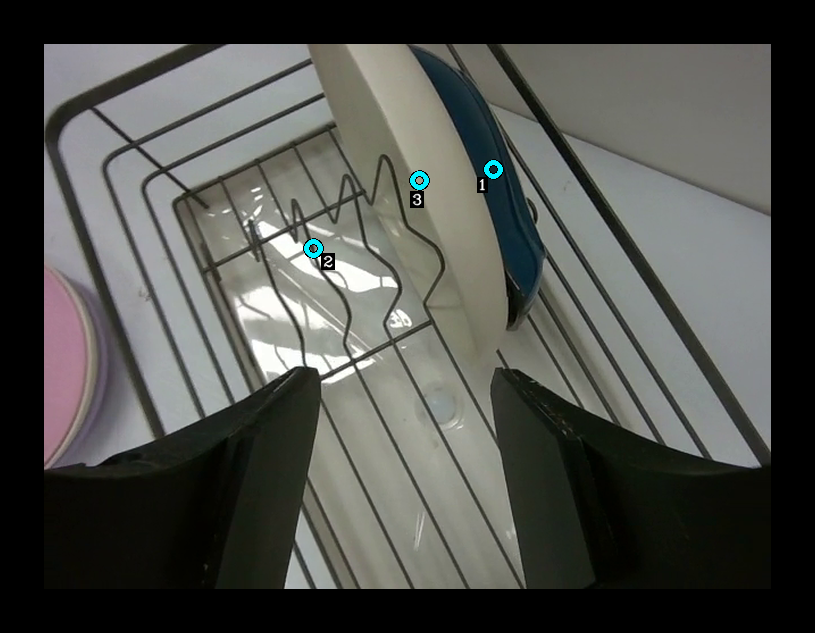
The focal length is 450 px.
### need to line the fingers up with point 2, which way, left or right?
Left

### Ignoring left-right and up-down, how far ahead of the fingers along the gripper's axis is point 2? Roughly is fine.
19 cm

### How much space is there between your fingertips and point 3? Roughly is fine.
6 cm

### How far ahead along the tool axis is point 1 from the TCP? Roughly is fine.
10 cm

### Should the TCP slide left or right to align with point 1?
Right

